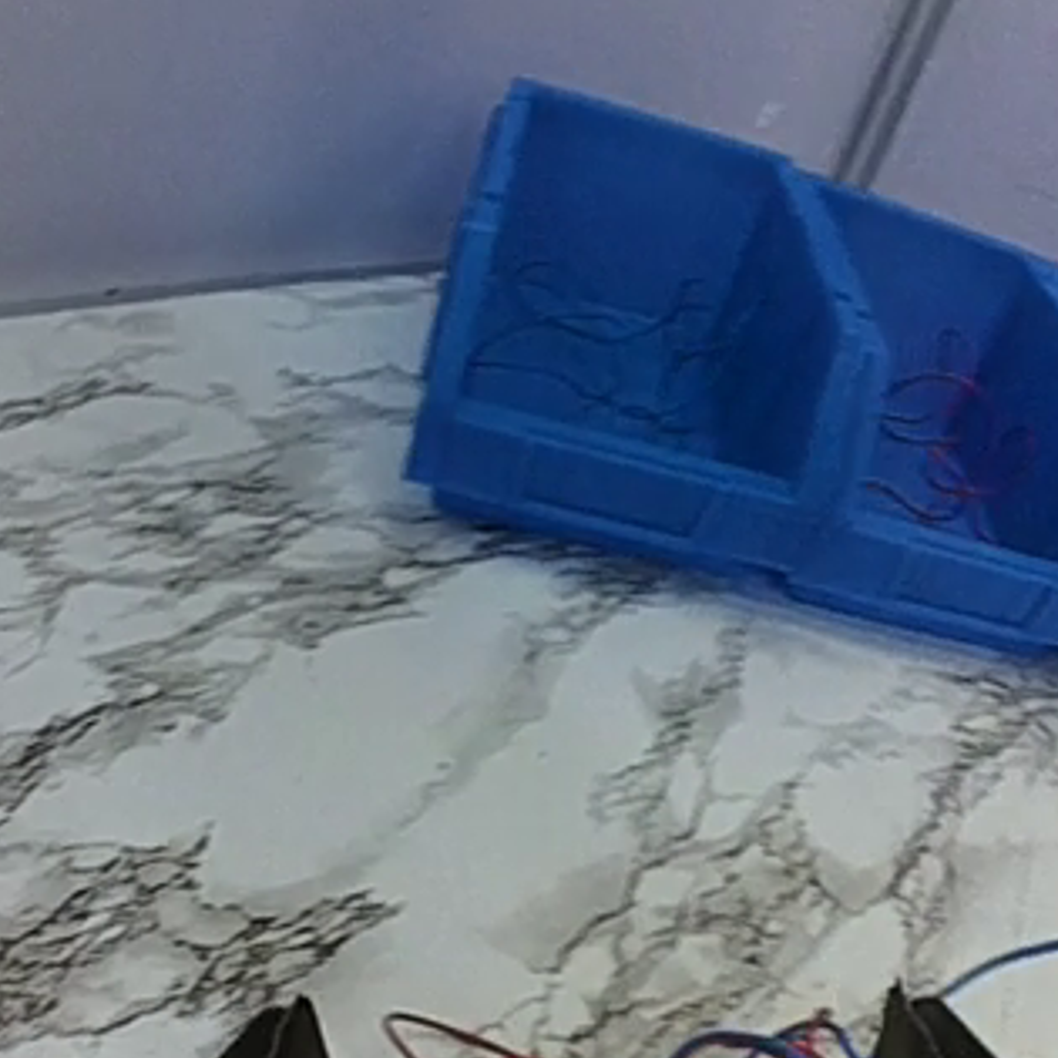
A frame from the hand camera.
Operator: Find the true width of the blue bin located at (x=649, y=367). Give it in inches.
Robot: 6.2 inches
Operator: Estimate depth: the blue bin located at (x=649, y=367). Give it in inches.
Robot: 22.5 inches
